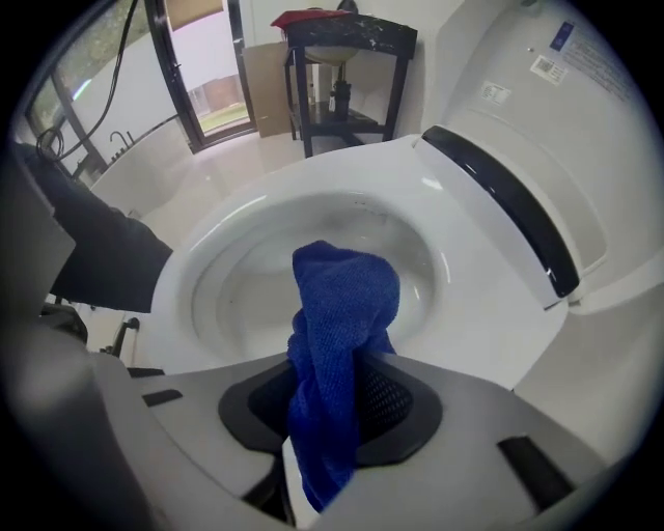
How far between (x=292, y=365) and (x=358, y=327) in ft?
0.133

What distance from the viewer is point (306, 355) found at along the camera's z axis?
0.077 metres

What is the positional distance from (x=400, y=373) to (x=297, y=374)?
5.2 centimetres

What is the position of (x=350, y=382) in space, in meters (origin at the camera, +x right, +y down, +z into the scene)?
(0.009, 0.063, 0.072)

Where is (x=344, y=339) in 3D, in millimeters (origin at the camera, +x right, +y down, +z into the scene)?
(6, 39, 77)

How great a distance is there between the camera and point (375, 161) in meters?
0.211

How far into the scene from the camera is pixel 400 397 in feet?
0.173

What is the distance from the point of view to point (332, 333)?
3.07 inches

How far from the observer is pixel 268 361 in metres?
0.071

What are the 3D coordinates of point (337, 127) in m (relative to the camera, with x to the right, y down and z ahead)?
(0.023, -0.715, 0.659)

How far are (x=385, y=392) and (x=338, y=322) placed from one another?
4.2 centimetres

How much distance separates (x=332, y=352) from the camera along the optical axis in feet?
0.242

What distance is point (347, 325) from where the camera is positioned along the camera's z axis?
0.081 m

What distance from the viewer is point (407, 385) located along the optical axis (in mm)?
53

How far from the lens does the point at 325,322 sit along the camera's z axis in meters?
0.081
